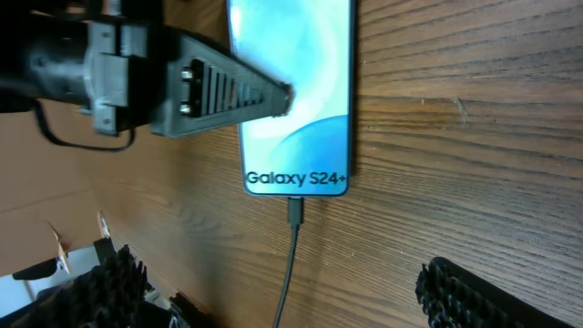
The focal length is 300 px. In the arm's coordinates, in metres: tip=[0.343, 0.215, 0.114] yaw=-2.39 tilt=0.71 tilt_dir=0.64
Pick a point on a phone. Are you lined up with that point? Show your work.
Phone: at (292, 35)
Where the gripper would land if lowered straight down: (419, 166)
Error right in the picture ≈ -0.079 m
Error up in the picture ≈ 0.077 m
Picture right, in the arm's axes = (cos(yaw), sin(yaw)) = (cos(-2.39), sin(-2.39)) = (-0.731, -0.683)
Picture up, in the arm's axes = (-sin(yaw), cos(yaw)) = (0.683, -0.731)
Move = error right · picture right + error up · picture up = -0.079 · (-0.731, -0.683) + 0.077 · (0.683, -0.731) = (0.110, -0.002) m
Goal = tip + move = (0.343, 0.215) + (0.110, -0.002) = (0.453, 0.213) m
Distance to move = √(0.110² + (-0.002)²) = 0.110 m
Lined up (within 0.02 m)? 0.110 ≥ 0.02, so no
